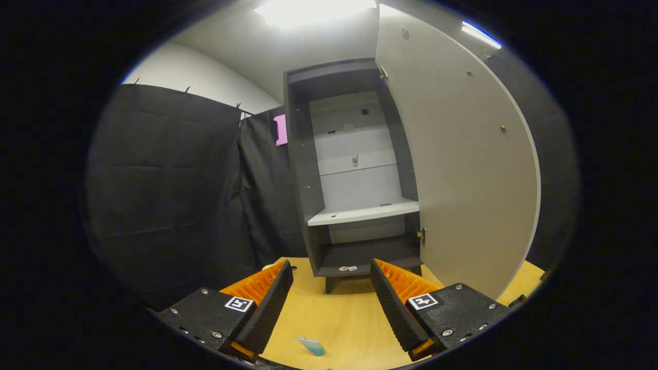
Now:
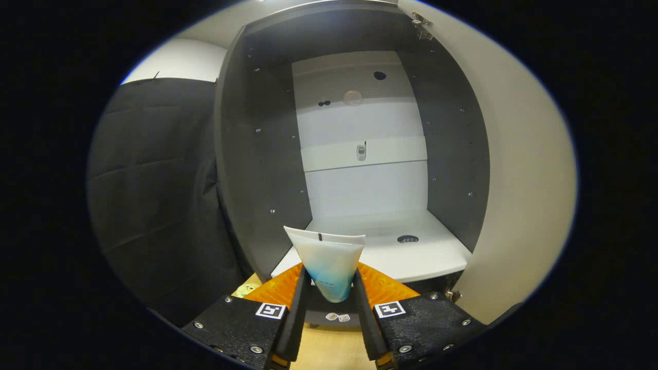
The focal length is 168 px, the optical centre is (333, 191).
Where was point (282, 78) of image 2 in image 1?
[306, 115]
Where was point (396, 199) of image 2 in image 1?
[380, 190]
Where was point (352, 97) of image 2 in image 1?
[348, 128]
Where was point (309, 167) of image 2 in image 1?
[323, 172]
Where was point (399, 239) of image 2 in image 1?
[380, 205]
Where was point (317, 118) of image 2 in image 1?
[327, 142]
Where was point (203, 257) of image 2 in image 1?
[224, 253]
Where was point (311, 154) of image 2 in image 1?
[324, 164]
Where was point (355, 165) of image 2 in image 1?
[352, 169]
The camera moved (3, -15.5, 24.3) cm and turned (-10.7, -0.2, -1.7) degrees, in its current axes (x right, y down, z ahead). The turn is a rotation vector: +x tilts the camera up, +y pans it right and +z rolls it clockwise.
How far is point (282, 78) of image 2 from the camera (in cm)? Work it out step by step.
Same point in image 1: (306, 115)
Lens distortion: too large to triangulate
Depth ≈ 33.6 cm
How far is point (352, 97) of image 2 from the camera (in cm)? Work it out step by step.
Same point in image 1: (348, 128)
Lens distortion: too large to triangulate
Depth ≈ 39.6 cm
